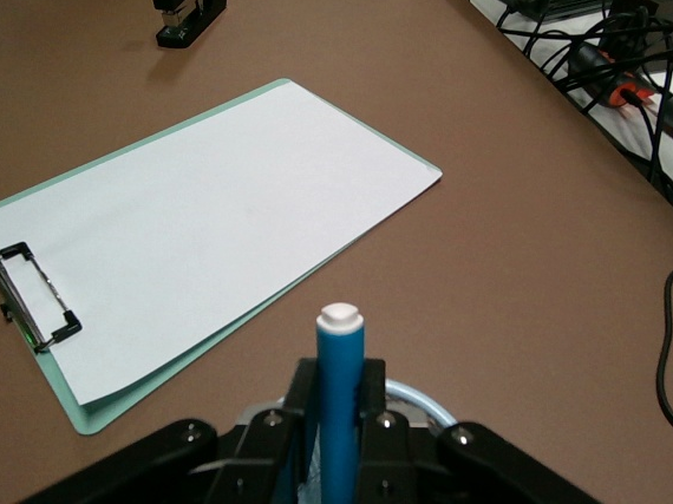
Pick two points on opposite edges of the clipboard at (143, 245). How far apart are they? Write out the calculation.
Real size ~ 31.0 cm
Endpoints: (23, 334), (333, 106)
Size in the image = sqrt((333 - 23)**2 + (334 - 106)**2) = 385 px
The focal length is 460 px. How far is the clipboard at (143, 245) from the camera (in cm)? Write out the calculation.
Distance = focal length * real size / size in the image = 460 * 31.0 / 385 = 37.0 cm
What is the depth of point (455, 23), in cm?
61.0
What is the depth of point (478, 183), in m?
0.388
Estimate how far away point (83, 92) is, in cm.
46.6
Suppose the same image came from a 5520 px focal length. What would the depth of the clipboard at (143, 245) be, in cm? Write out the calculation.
Distance = focal length * real size / size in the image = 5520 * 31.0 / 385 = 444.5 cm
